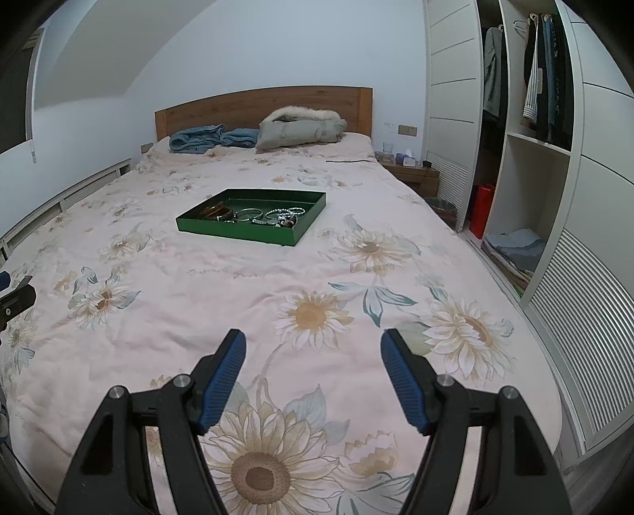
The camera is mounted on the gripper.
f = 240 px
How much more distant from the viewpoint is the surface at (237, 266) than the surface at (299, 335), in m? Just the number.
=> 0.1
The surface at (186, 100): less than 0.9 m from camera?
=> No
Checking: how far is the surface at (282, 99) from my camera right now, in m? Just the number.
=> 1.5
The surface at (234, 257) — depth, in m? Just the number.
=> 0.4
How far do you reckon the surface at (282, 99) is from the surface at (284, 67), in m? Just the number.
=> 0.3
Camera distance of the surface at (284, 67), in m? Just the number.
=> 1.4
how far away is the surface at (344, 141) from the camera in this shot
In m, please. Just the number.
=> 1.4
